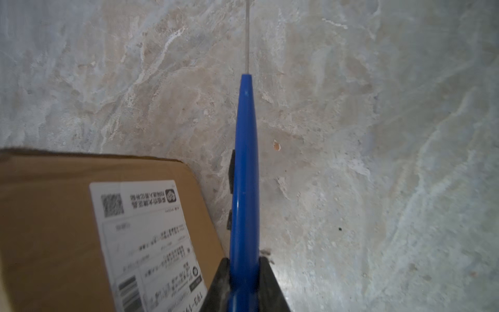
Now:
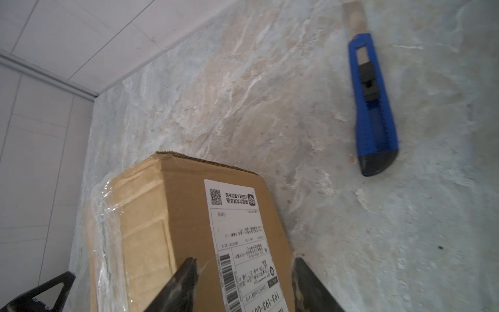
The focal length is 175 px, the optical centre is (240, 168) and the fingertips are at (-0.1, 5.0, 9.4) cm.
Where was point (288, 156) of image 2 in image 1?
[213, 139]
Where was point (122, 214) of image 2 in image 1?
out of view
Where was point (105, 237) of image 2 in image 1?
out of view
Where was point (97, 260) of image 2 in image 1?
out of view
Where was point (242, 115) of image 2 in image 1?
[159, 82]
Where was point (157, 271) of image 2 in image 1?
out of view
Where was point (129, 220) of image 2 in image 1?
out of view
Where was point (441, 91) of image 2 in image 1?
[356, 79]
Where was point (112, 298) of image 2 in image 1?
out of view
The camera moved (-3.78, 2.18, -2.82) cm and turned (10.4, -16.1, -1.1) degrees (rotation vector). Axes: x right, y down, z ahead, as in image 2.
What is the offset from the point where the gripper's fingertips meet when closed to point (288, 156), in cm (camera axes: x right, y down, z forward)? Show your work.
Match in image 1: (213, 139)
Lens distortion: small
With the camera's turn undone = (213, 139) rotated by (-10.4, 16.1, 1.1) degrees = (263, 171)
Parallax in x = 263 - 288 = -25 px
Pixels from centre = 263 - 240 = 23 px
Depth = (focal length * move right - pixels from centre * move ahead) / parallax = (175 * (-3.78) - 23 * (-2.82)) / (-25) = (-661.5 - (-64.86)) / (-25) = -596.64 / (-25) = 23.9 cm
Right of the camera = (x - centre x) * depth / focal length = (288 - 240) * 23.9 / 175 = 6.6 cm
Down from the camera = (y - centre y) * depth / focal length = (156 - 168) * 23.9 / 175 = -1.6 cm
From the fingertips = (right, down, depth) - fingertips = (6.6, -1.6, 23.9) - (-0.1, 5.0, 9.4) = (6.7, -6.6, 14.5) cm
If I closed now, would that point be between the fingertips? no
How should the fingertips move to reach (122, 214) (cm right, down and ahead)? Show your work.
Match in image 1: out of view, so can't triangulate
Depth by eye ~ 13.5 cm
Right of the camera ~ -9.1 cm
Down from the camera ~ 3.3 cm
From the fingertips = (right, down, depth) - fingertips = (-9.1, 3.3, 13.5) - (-0.1, 5.0, 9.4) = (-9.0, -1.7, 4.1) cm
If I closed now, would that point be between the fingertips? no
